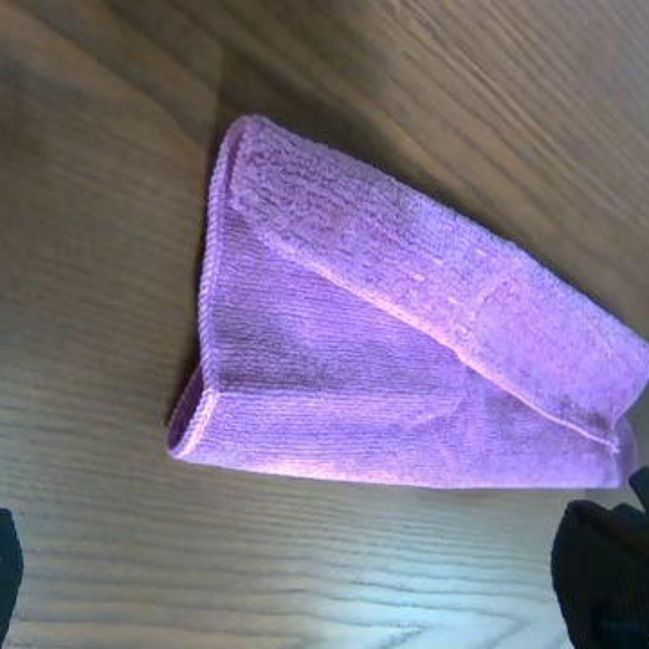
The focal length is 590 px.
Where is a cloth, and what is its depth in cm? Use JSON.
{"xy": [417, 366], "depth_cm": 25.9}
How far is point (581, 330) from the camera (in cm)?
31.2
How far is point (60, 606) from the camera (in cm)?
20.5
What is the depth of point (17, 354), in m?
0.179
